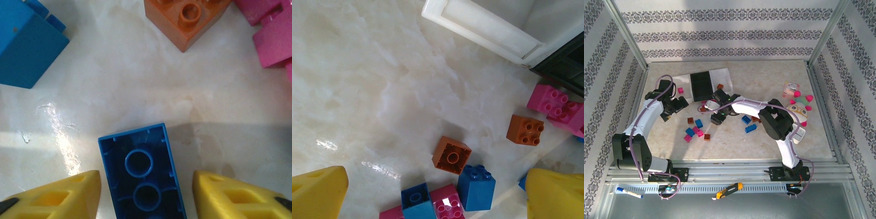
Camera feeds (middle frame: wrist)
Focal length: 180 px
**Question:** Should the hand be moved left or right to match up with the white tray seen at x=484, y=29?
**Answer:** Right

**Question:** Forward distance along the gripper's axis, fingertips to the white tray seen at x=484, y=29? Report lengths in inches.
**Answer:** 4.0 inches

